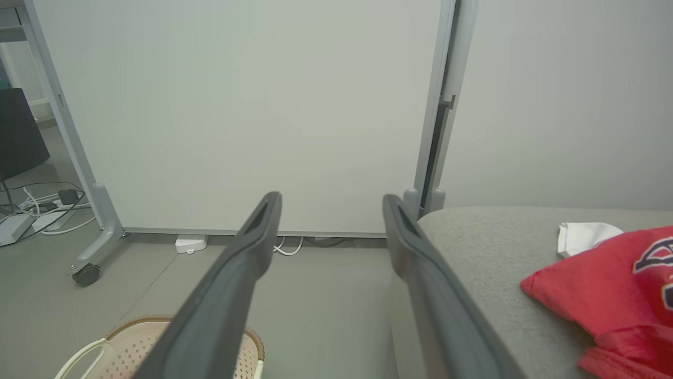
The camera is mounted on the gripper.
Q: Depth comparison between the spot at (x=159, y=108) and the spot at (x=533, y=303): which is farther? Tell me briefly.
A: Probably the spot at (x=159, y=108).
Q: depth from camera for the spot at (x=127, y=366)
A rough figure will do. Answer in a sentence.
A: It's about 45 centimetres away.
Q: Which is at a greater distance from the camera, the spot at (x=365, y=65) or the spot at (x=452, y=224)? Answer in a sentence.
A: The spot at (x=365, y=65) is the farther one.
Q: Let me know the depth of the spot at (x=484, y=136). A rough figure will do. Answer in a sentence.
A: The depth is 67 centimetres.
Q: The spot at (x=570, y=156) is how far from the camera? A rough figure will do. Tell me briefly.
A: Somewhere near 68 centimetres.
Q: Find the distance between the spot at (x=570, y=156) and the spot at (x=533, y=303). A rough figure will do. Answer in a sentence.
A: I'd say 64 centimetres.
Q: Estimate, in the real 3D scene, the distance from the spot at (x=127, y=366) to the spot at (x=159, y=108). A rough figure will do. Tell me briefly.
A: approx 58 centimetres
